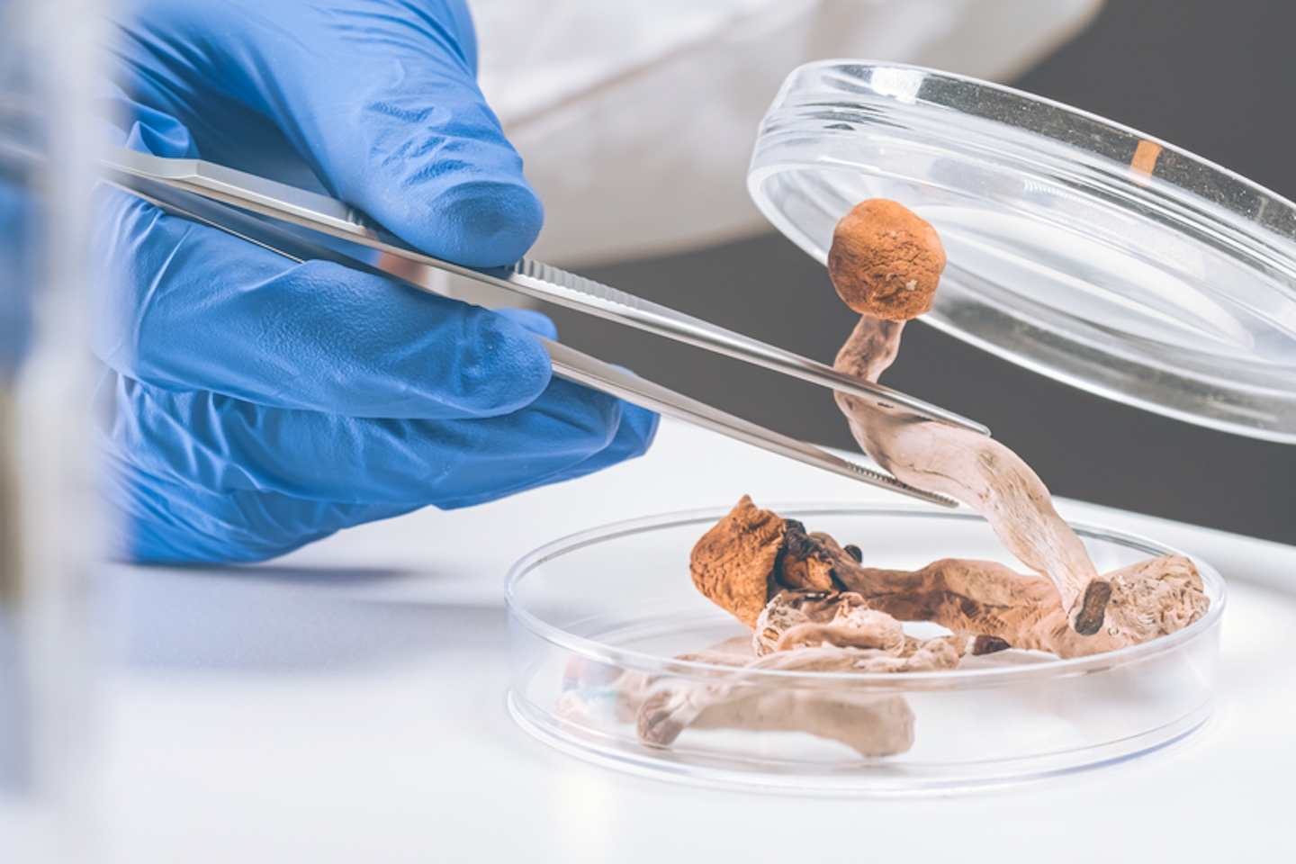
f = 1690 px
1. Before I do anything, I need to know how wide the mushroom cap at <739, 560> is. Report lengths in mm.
12 mm.
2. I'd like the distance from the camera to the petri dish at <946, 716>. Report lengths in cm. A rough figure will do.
20 cm.
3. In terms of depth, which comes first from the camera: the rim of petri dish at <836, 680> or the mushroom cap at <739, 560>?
The rim of petri dish.
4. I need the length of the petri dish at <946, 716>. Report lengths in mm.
86 mm.
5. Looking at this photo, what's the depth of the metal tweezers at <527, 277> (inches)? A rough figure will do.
9 in.
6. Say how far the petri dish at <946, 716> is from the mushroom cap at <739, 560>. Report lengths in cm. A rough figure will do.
5 cm.
